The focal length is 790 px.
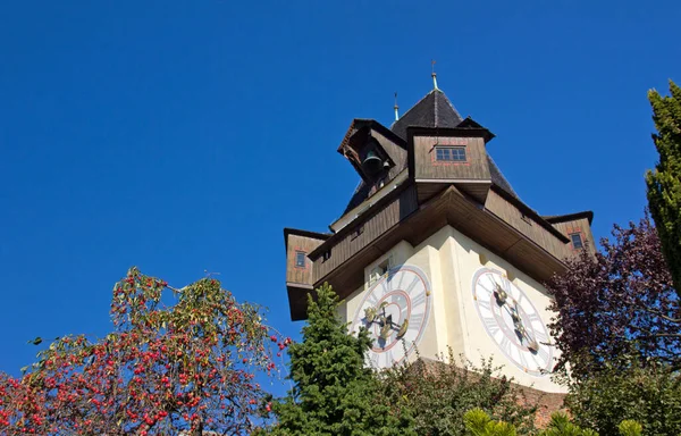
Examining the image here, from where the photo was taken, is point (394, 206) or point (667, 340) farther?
point (394, 206)

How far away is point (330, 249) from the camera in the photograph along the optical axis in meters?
20.2

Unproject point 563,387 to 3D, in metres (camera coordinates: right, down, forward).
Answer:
(4.99, 3.80, 17.69)

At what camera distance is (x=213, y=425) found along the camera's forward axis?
920 centimetres

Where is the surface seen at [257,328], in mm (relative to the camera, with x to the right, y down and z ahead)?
(-1077, 1429, 10203)

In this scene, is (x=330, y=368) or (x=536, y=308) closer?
(x=330, y=368)

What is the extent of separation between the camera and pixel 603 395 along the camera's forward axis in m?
10.5

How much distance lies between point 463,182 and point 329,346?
7.37m

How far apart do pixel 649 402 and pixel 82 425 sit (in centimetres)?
692

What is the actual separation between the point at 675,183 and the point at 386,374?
5866mm

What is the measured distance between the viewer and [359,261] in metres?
19.4

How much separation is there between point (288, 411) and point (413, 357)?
644cm

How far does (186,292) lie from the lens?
10.3 metres

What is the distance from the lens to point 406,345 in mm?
16969

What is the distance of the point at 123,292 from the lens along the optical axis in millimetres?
10109

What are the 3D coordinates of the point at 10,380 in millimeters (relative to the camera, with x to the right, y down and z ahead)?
(-3782, 1868, 9062)

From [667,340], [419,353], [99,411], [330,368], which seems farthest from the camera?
[419,353]

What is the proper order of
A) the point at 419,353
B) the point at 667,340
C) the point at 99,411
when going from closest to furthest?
the point at 99,411 < the point at 667,340 < the point at 419,353

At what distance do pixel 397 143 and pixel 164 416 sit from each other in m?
13.7

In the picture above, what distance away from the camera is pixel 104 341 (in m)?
9.55

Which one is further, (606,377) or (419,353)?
(419,353)

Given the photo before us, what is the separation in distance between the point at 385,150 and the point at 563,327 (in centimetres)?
852

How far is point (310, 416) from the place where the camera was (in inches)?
409
